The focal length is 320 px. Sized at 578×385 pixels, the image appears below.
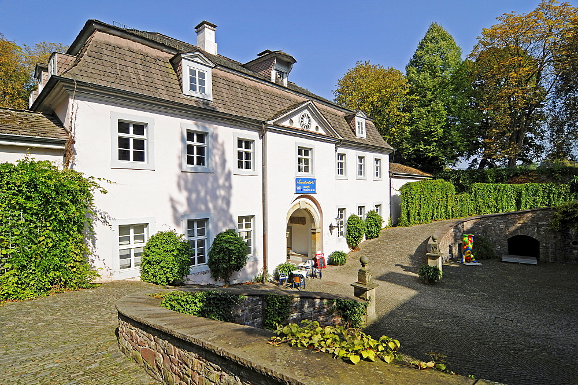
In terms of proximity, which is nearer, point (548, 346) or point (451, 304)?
point (548, 346)

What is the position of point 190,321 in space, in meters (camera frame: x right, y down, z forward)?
(-1.26, 1.64, 4.04)

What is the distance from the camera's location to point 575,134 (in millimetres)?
25438

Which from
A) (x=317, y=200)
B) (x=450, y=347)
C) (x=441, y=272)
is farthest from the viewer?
(x=317, y=200)

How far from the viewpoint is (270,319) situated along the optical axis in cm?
748

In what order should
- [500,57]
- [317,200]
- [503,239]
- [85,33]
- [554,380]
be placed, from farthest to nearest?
[500,57] > [503,239] > [317,200] > [85,33] > [554,380]

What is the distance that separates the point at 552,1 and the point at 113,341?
32133 millimetres

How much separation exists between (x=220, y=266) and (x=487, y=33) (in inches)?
1067

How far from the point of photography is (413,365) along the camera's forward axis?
2631 millimetres

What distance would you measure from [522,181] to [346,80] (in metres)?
18.3

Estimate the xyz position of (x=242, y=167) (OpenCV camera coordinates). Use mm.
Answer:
(-1938, -1059, 13141)

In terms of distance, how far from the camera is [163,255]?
1002cm

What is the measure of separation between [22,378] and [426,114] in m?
33.3

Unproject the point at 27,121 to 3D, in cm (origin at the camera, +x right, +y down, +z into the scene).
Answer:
(-773, -210, 932)

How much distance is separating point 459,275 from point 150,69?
15.5 metres

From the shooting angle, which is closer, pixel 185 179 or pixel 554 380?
pixel 554 380

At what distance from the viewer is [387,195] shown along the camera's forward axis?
919 inches

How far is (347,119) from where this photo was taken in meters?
20.7

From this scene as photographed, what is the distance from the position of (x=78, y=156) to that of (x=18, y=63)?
70.8 ft

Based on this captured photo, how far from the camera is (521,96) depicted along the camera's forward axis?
2444cm

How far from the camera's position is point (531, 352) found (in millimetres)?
7297

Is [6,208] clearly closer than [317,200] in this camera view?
Yes

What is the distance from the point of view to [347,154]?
1942 cm
